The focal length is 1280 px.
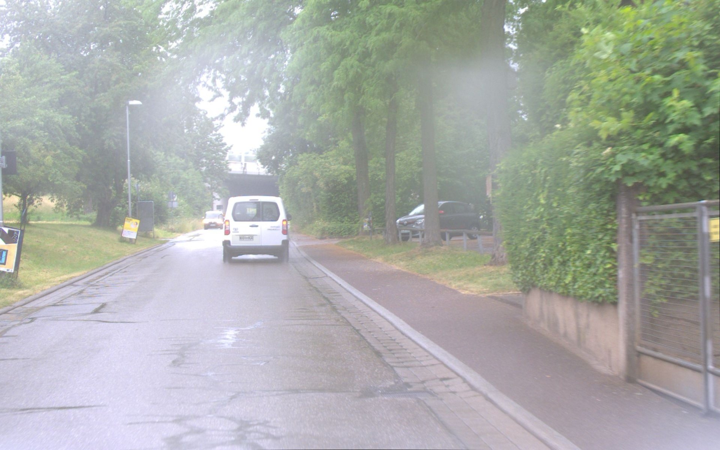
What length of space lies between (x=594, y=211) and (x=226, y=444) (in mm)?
4145

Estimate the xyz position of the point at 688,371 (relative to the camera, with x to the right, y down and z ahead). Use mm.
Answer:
(2362, 1073, 9168)

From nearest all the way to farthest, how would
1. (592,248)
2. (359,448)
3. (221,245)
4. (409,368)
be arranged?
1. (359,448)
2. (592,248)
3. (409,368)
4. (221,245)

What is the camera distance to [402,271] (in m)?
27.2

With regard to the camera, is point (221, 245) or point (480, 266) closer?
point (480, 266)

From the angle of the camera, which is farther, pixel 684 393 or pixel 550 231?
pixel 550 231

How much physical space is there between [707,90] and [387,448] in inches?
180

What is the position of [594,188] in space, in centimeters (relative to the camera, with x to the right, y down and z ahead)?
(199, -27, 1080)

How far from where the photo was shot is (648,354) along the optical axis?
33.7ft

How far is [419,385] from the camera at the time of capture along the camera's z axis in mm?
11137

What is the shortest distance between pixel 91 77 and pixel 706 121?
55082 millimetres

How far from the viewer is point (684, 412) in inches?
359

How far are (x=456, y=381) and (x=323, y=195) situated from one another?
58.5 metres

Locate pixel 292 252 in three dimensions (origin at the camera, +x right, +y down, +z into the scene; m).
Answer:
(-1.72, 0.85, 33.95)

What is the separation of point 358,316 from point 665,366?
8165 mm

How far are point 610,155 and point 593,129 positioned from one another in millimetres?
357

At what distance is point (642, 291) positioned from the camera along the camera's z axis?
33.7 ft

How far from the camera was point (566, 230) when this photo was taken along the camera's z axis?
12096mm

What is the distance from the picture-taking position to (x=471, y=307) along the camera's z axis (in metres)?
17.6

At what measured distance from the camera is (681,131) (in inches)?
403

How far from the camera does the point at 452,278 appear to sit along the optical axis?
2267 cm

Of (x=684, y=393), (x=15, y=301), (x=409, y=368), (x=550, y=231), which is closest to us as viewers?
(x=684, y=393)

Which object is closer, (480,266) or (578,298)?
(578,298)
